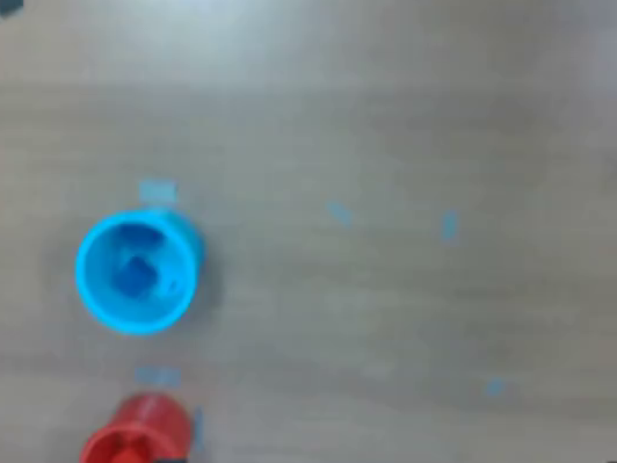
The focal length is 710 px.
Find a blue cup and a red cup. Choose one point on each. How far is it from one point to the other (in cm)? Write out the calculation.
Blue cup: at (138, 260), depth ≈ 63.2 cm
Red cup: at (149, 431), depth ≈ 61.0 cm
Offset in the image plane ≈ 14.6 cm
Depth offset = 63.2 - 61.0 = 2.2 cm
Total distance = √(offset in the image plane² + depth offset²) = √(14.6² + 2.2²) = 14.8 cm
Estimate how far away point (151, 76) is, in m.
0.600
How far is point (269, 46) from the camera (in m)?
0.582
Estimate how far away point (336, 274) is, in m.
0.626
